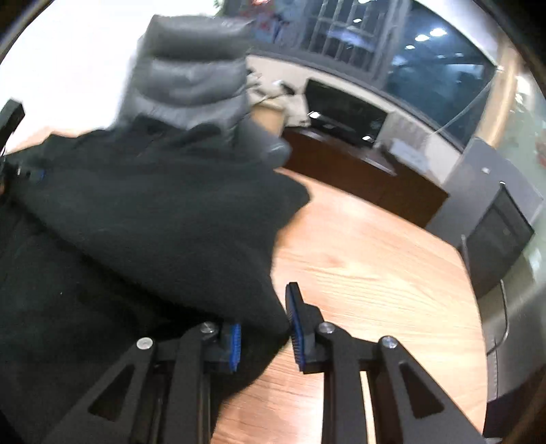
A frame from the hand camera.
camera to the dark wood cabinet seen at column 358, row 171 distance pls
[cm]
Answer: 106.5 centimeters
Please report the distance between the lens and the wooden table seen at column 369, row 273. [cm]
Answer: 18.9 centimeters
How distant is the dark wood cabinet seen at column 358, row 171 from the wooden table seen at column 369, row 273 in cm?
Answer: 105.2 centimeters
